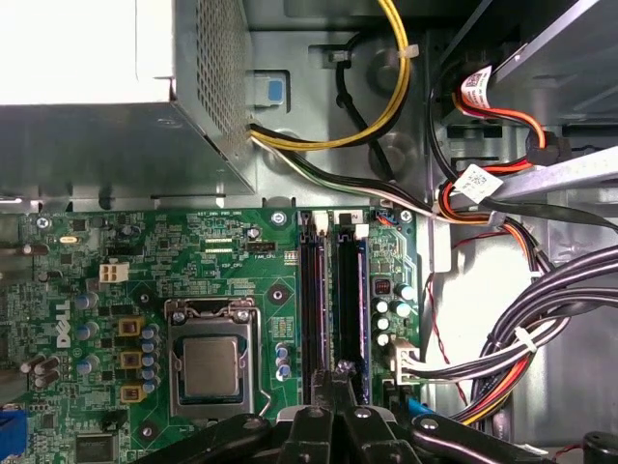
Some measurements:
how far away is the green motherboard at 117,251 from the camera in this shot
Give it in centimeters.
21.5
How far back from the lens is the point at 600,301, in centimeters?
14.9
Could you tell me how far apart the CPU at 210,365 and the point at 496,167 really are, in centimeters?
17.5
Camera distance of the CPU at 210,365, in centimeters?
20.9
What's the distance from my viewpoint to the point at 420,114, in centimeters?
23.1
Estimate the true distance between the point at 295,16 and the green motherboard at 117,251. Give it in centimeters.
16.8
